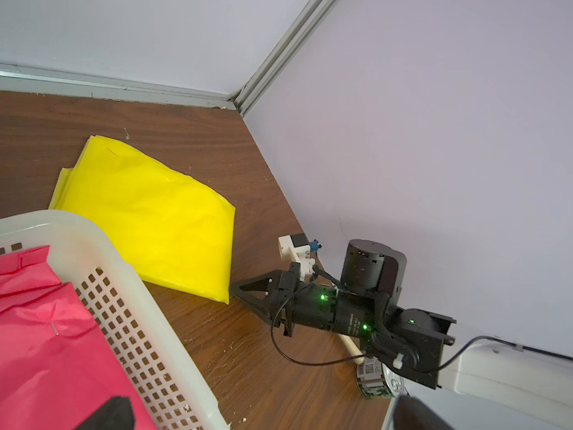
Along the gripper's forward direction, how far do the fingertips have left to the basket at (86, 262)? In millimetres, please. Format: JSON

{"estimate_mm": 137}

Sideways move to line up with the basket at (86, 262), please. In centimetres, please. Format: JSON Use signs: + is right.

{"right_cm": -15}

